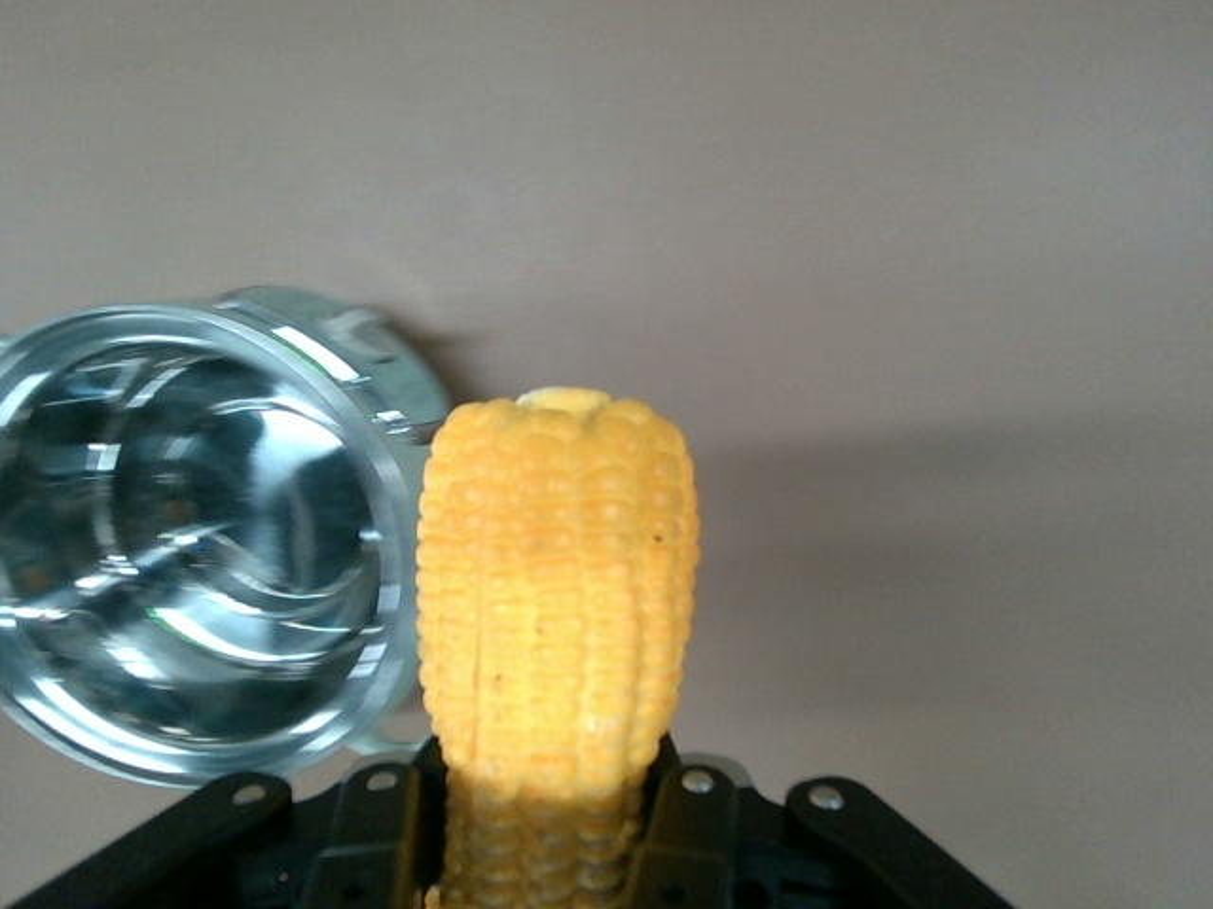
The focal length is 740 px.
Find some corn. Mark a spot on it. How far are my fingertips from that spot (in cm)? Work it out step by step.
Where the fingertips would meet: at (563, 724), depth ≈ 16.4 cm
Corn: at (558, 534), depth ≈ 11.5 cm
Ahead = object depth − fingertip depth = 11.5 − 16.4 = -4.9 cm
Right of the fingertips ≈ 0.2 cm
Down from the fingertips ≈ -4.8 cm
Straight-line distance = √(ahead² + right² + down²) = √((-4.9)² + 0.2² + (-4.8)²) = 6.9 cm
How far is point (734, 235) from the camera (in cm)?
43.0
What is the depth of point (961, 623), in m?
0.468
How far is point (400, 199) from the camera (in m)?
0.435
